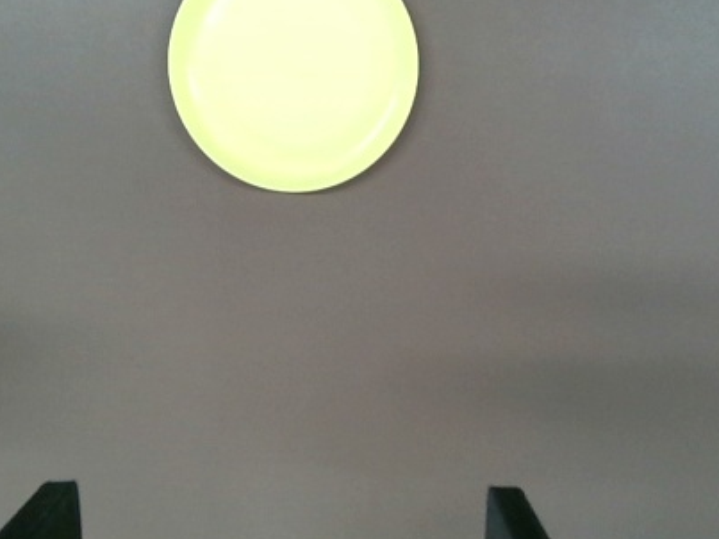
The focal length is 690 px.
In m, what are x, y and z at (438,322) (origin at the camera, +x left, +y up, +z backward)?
(-0.064, -0.043, -0.575)

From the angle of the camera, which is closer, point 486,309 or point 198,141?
point 198,141

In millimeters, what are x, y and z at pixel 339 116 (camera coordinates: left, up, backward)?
(15, 117, -529)

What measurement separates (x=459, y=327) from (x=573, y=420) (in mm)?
130

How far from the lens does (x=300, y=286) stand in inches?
22.31

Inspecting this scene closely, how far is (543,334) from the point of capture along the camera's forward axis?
0.578m

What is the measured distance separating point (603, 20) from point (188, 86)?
318 millimetres

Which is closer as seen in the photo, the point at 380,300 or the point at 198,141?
the point at 198,141

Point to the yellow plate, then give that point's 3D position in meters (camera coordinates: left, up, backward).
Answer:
[293, 63], at (0.050, 0.156, -0.518)

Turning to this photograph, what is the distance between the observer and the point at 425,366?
0.584 m

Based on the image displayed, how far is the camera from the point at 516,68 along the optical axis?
527mm

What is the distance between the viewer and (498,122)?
1.760ft

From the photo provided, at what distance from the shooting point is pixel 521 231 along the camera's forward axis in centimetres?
55.7

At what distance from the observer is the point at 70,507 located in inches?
5.66

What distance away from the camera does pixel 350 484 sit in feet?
2.001

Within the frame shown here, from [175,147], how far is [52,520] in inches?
17.25

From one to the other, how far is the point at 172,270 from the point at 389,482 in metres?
0.263

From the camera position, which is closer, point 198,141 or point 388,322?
point 198,141
